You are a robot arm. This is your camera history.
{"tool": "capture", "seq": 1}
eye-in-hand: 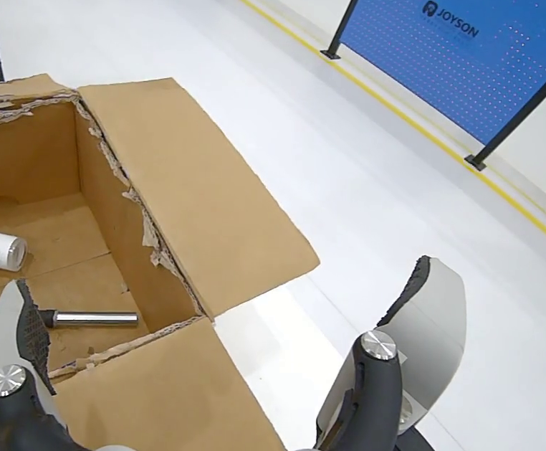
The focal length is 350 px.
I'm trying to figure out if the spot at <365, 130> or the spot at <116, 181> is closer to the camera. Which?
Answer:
Should be the spot at <116, 181>.
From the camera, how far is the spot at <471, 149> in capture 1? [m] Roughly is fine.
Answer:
That's 2.5 m.
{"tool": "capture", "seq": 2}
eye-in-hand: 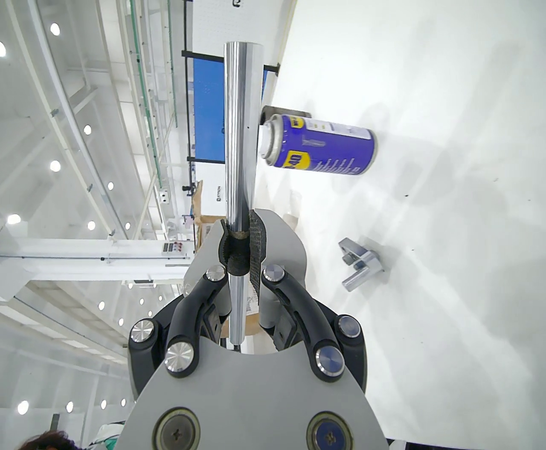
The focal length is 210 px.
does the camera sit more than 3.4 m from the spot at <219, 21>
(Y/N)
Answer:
N
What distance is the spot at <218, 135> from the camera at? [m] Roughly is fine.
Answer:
It's 3.0 m away.
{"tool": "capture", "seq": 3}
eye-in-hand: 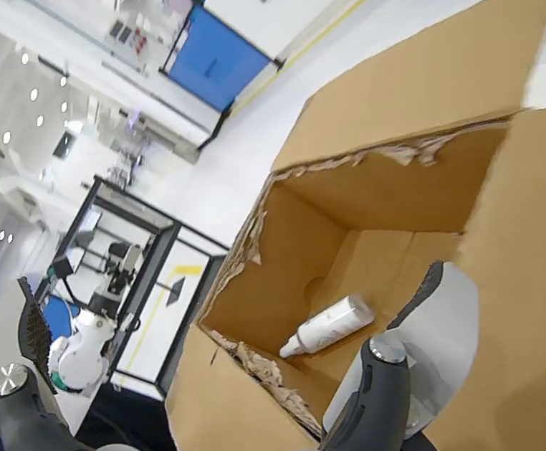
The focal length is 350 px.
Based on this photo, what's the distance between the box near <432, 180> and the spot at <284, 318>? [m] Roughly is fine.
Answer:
My estimate is 0.3 m.
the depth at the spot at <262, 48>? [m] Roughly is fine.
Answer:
Maybe 3.7 m.
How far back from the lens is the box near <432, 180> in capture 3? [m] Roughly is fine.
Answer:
I'd say 0.3 m.
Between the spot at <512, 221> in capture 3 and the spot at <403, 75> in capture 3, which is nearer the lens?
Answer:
The spot at <512, 221> in capture 3 is nearer the lens.
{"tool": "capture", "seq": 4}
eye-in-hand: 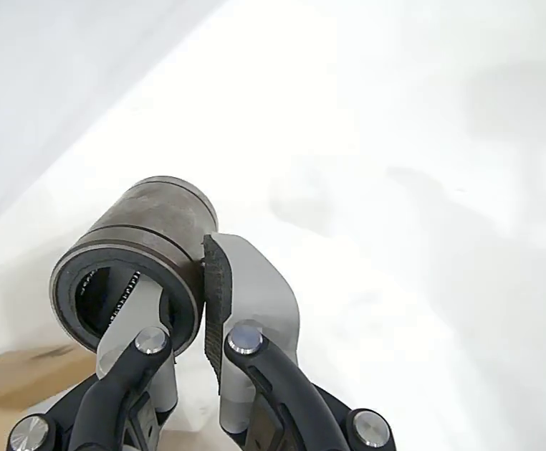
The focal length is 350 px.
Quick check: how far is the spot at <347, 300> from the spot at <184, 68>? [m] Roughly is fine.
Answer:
0.2 m or so.
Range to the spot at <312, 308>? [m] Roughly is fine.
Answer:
It's roughly 0.3 m from the lens.
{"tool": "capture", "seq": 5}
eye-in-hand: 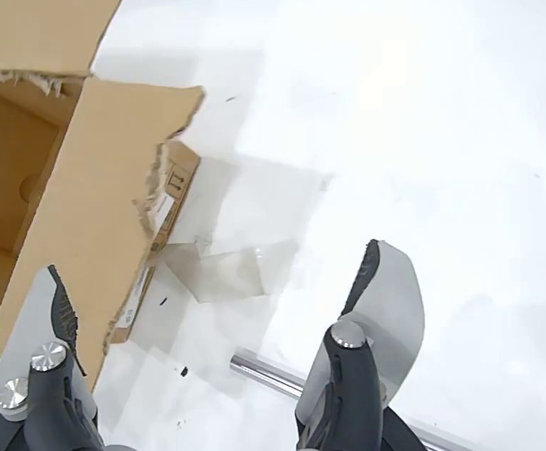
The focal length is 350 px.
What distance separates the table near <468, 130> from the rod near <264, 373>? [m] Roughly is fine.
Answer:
Looks like 0.3 m.
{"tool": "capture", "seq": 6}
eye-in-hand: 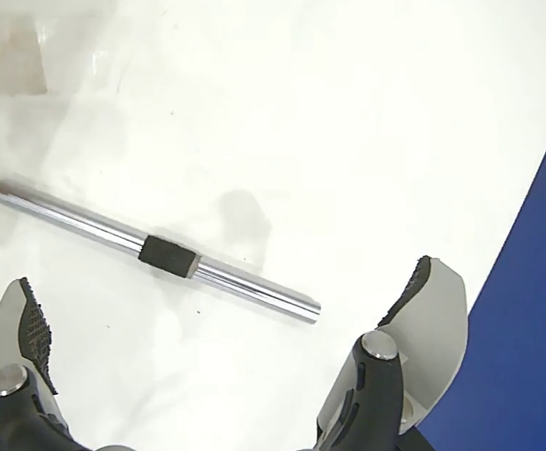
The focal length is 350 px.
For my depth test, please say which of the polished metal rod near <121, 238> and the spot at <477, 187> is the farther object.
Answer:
The spot at <477, 187>, by depth.
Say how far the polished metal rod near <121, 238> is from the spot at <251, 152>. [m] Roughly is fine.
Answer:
They're about 0.1 m apart.
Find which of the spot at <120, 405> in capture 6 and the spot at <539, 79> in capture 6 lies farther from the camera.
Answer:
The spot at <539, 79> in capture 6 is the more distant one.
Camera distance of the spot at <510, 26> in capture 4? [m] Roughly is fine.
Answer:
Its depth is about 0.2 m.
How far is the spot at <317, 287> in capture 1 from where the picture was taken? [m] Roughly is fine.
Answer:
The spot at <317, 287> in capture 1 sits about 1.3 m away.
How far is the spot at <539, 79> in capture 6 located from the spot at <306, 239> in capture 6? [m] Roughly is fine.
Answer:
About 0.2 m apart.
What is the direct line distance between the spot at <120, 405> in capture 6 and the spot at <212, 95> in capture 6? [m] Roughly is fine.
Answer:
It comes to 0.2 m.
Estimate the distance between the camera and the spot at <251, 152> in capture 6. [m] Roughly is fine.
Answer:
It's roughly 0.2 m from the lens.
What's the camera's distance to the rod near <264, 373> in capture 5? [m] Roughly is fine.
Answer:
I'd estimate 0.3 m.
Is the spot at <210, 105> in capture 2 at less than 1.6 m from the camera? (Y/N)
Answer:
N
